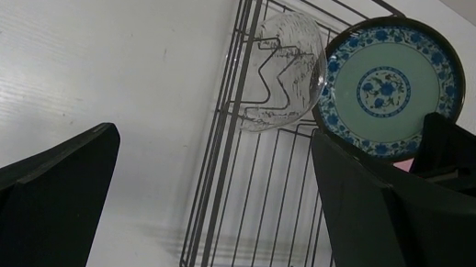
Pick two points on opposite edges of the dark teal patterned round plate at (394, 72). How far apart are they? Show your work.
Physical size ≈ 13.4 cm
Edges: (326, 74), (462, 103)
Apparent size = √((462 − 326)² + (103 − 74)²) = 139 px
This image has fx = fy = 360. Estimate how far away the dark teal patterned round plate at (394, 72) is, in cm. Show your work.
Distance from the camera = focal length × physical size ÷ apparent size = 360 × 13.4 ÷ 139 = 34.7 cm
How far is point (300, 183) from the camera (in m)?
0.537
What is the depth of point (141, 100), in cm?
42.9
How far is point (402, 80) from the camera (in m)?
0.370
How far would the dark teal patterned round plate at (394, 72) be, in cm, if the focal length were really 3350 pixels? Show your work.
Distance from the camera = focal length × physical size ÷ apparent size = 3350 × 13.4 ÷ 139 = 322.9 cm
